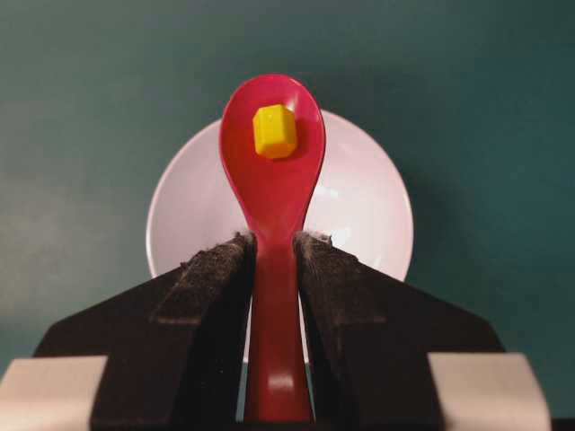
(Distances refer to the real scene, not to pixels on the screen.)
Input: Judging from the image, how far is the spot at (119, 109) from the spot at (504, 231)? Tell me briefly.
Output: Approximately 0.291 m.
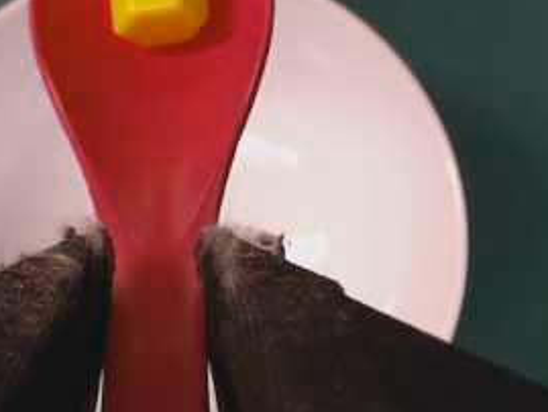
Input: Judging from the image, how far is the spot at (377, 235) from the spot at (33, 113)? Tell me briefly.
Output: Approximately 0.104 m.
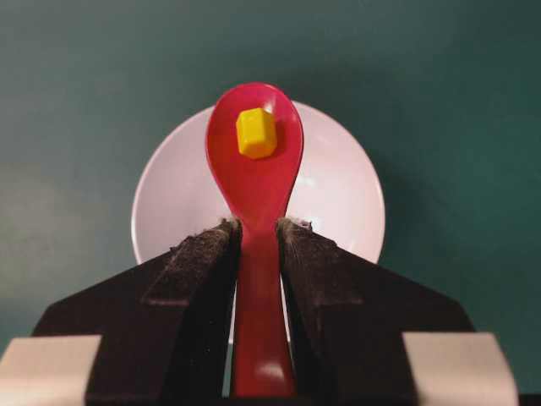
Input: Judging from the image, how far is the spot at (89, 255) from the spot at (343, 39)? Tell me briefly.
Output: Approximately 0.257 m.
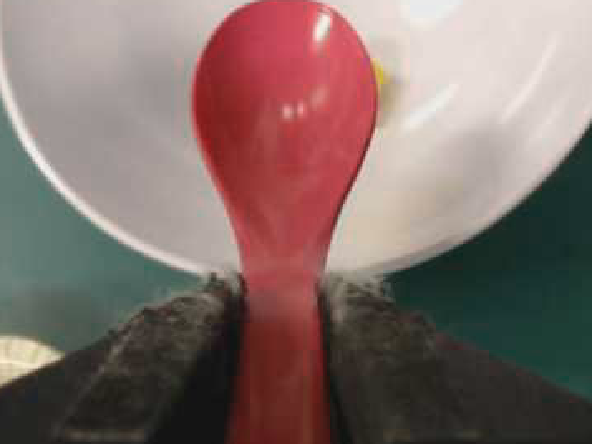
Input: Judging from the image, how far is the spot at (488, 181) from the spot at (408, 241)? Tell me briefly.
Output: Approximately 0.025 m.
